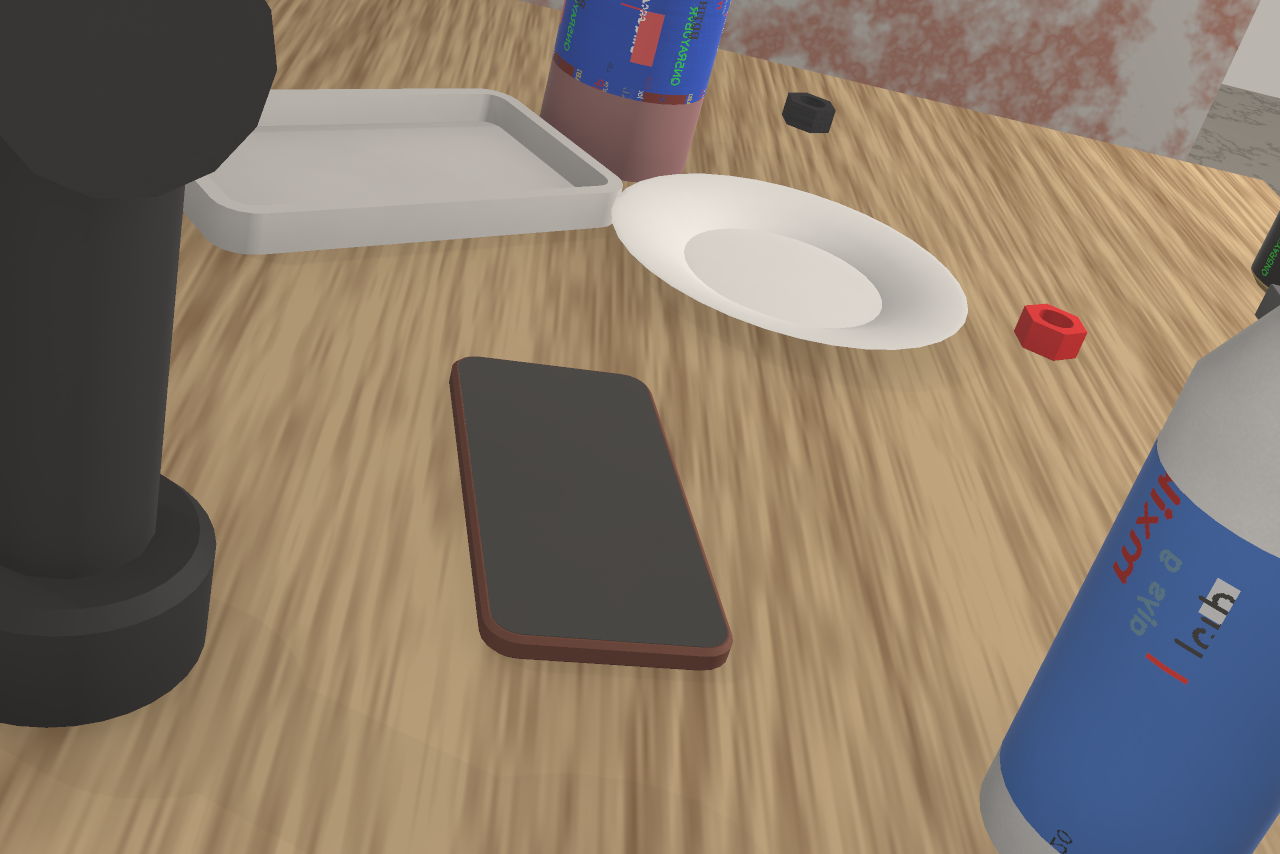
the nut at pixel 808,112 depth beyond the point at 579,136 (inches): 5.2
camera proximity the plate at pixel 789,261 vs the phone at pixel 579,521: phone
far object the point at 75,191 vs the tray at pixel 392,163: tray at pixel 392,163
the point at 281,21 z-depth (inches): 30.0
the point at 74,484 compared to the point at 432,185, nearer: point at 74,484
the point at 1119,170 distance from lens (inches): 35.6
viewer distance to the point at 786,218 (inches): 26.6
